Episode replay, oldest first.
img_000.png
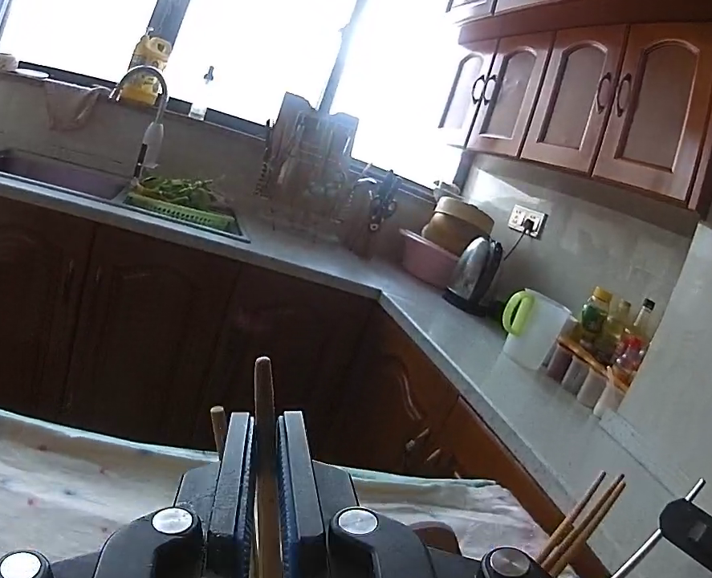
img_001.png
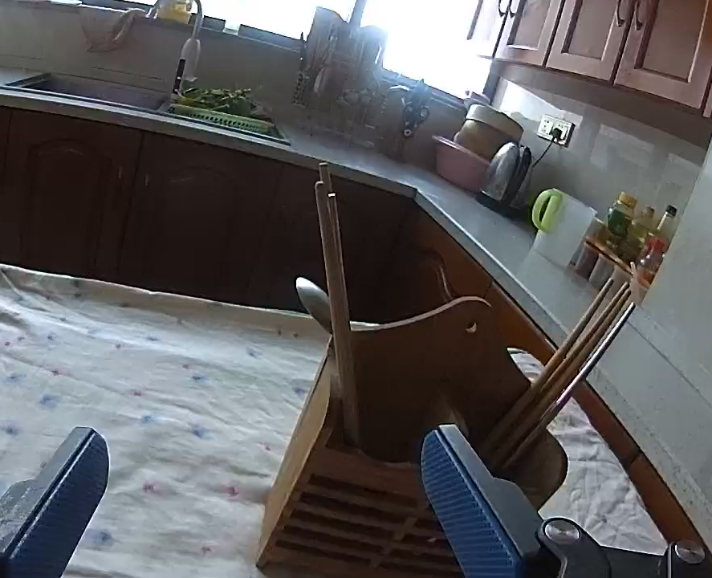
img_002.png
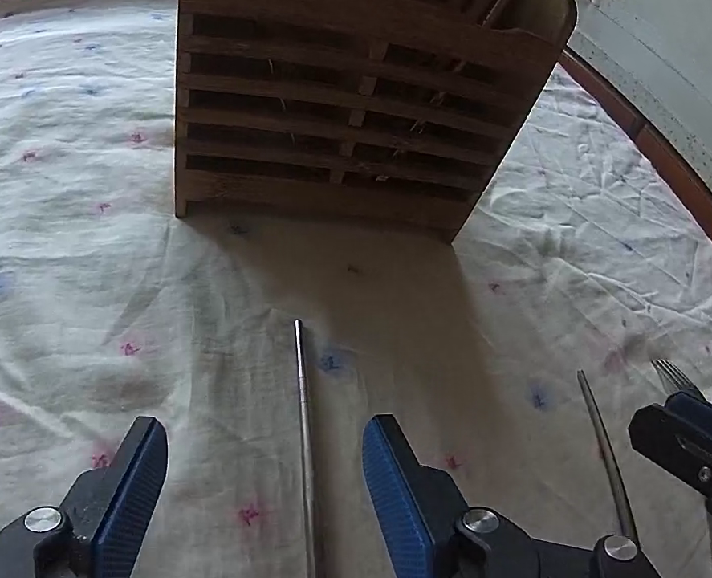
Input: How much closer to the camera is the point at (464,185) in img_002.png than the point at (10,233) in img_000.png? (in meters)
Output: 0.71 m
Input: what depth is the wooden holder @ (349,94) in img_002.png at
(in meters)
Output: 0.18 m
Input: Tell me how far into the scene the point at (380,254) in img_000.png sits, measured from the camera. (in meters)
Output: 1.74 m
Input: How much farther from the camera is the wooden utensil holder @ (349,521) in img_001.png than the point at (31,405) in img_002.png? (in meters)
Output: 0.12 m
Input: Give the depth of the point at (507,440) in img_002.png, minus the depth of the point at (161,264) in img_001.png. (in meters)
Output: -1.04 m
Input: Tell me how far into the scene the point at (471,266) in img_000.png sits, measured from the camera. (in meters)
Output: 1.44 m
